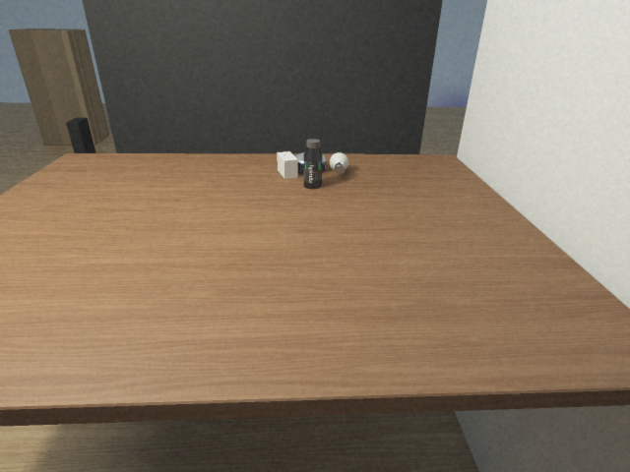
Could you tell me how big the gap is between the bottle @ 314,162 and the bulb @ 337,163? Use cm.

5.1

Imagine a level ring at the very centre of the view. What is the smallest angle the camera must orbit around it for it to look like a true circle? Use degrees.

61

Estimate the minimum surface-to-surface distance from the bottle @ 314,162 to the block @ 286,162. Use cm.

4.4

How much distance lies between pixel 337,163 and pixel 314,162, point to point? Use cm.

10.7

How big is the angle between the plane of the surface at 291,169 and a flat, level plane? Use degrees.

90

